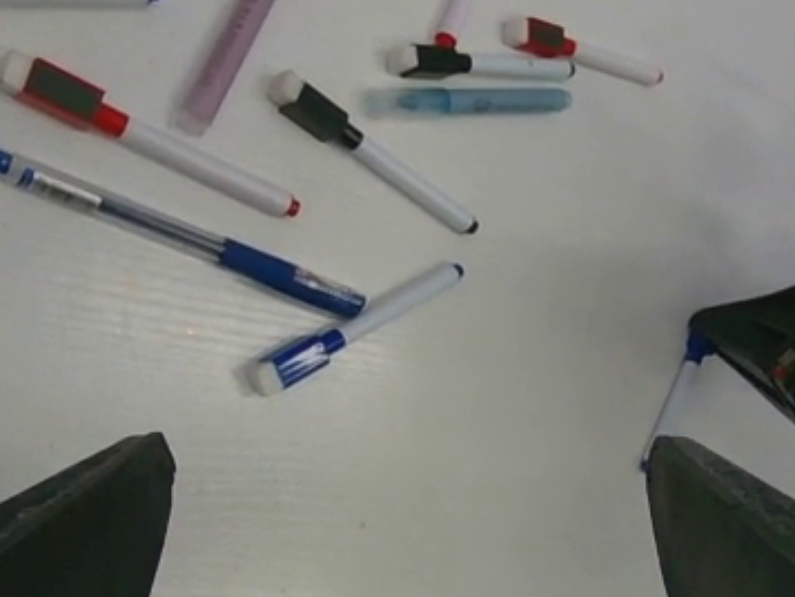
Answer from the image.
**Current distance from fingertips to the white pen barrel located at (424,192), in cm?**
About 24.3cm

